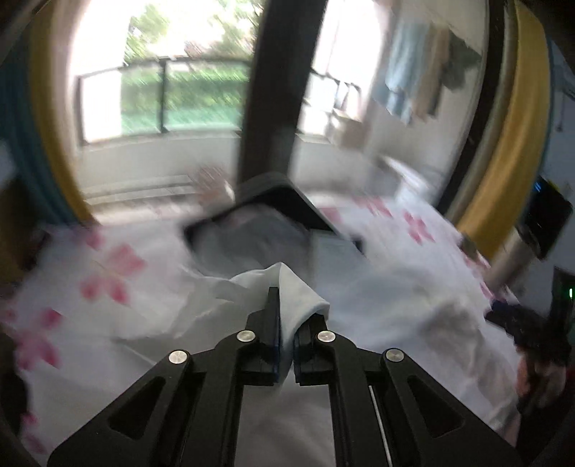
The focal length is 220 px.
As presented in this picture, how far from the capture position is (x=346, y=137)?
1.862 m

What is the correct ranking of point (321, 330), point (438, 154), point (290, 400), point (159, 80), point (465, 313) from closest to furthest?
point (321, 330), point (290, 400), point (465, 313), point (159, 80), point (438, 154)

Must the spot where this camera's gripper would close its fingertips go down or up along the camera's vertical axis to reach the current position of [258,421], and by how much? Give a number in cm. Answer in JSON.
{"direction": "down", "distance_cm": 13.5}

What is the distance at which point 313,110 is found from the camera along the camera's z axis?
71.41 inches

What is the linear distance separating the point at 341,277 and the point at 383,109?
83.42 inches

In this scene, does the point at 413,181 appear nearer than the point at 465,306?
No

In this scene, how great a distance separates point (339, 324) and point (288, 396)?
105 mm

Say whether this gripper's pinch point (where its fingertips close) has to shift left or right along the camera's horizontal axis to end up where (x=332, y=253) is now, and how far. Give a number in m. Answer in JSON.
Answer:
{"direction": "right", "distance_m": 0.067}

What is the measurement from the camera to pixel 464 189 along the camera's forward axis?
58.4 centimetres

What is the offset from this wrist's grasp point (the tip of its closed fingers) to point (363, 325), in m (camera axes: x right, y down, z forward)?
(0.098, 0.076, 0.117)

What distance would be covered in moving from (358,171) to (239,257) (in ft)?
7.185

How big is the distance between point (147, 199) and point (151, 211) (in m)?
0.162

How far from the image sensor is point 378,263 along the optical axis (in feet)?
1.166

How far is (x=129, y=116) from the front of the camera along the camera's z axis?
3.963 ft

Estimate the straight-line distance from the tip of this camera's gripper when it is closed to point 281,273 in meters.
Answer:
0.014

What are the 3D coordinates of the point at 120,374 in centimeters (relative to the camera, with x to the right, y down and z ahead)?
(-16.6, 14.0, 14.5)

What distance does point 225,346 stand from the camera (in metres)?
0.071

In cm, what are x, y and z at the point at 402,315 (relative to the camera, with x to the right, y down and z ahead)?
(16.3, 11.0, 26.3)

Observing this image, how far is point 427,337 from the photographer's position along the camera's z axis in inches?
9.40

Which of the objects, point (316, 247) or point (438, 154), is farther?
point (438, 154)

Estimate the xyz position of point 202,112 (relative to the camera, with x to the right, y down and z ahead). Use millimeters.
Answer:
(-647, -968, 1471)

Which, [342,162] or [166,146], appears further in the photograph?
[342,162]

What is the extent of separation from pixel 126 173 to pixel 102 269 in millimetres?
1585

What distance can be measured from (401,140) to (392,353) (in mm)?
2474

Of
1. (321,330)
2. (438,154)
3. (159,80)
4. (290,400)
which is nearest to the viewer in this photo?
(321,330)

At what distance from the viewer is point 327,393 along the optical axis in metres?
0.181

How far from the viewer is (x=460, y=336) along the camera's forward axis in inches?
9.40
